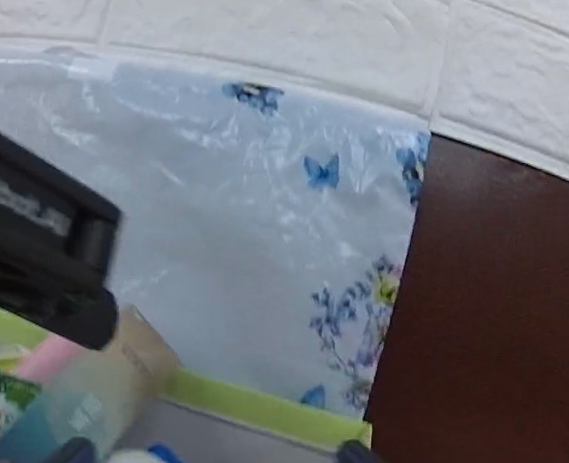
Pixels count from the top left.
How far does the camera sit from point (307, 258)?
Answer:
It's 269 millimetres away.
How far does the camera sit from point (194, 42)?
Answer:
It's 302 millimetres away.
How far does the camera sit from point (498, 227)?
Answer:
It's 262 millimetres away.
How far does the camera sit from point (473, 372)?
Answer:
It's 261 millimetres away.
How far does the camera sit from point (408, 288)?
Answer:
It's 266 millimetres away.
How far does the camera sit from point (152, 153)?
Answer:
It's 279 millimetres away.
